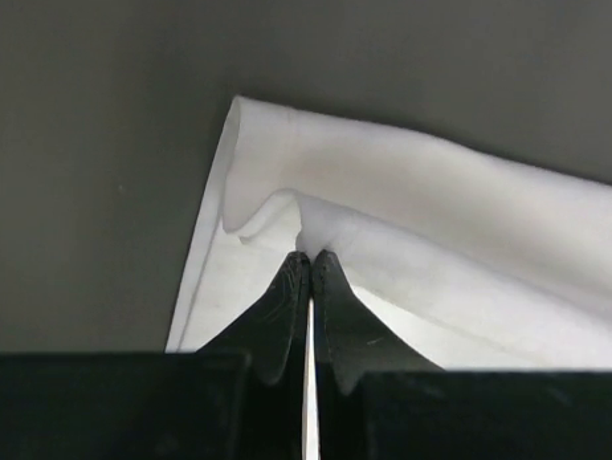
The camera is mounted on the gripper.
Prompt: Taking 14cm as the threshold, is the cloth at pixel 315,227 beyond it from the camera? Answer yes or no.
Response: yes

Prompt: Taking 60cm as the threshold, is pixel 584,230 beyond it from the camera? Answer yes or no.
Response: no

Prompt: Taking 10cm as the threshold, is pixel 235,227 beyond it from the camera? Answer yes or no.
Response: yes

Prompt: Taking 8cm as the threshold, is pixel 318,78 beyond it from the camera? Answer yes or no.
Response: yes

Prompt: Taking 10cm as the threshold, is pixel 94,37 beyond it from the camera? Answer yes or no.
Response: yes

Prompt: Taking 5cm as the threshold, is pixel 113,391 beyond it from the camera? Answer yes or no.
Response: no

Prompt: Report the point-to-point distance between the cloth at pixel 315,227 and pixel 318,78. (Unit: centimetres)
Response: ~6.0cm

